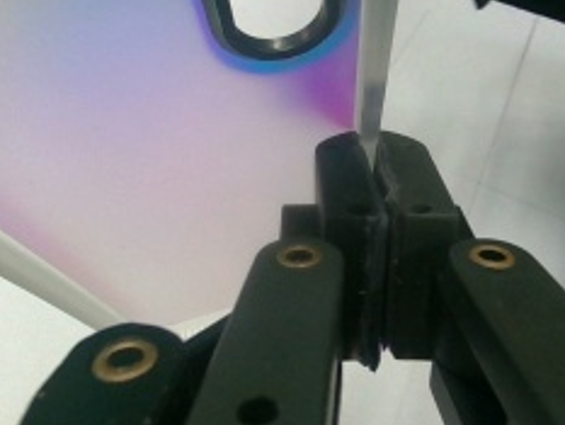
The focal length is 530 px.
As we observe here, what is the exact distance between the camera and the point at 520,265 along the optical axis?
0.246 feet

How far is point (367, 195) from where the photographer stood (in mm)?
96

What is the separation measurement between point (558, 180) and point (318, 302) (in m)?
0.330

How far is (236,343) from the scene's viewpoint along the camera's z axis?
0.064 metres

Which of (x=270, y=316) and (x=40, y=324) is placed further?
(x=40, y=324)

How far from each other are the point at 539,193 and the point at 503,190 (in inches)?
1.00

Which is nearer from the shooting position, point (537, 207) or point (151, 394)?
point (151, 394)

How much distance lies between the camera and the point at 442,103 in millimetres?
384

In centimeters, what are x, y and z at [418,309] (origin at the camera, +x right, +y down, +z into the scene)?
(2.4, 1.7, 8.9)

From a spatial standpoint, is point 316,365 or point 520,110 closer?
point 316,365

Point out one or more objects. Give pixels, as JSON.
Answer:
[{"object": "case", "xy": [59, 115]}]

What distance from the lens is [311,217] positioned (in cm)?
10.0

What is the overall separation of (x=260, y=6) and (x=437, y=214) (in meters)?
0.400

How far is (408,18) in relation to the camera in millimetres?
455

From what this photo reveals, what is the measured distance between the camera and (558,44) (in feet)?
1.485

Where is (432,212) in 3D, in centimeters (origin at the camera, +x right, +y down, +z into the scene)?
(2.5, 0.0, 8.7)

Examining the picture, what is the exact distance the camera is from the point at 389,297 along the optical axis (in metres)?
0.090

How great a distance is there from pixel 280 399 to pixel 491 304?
31 mm
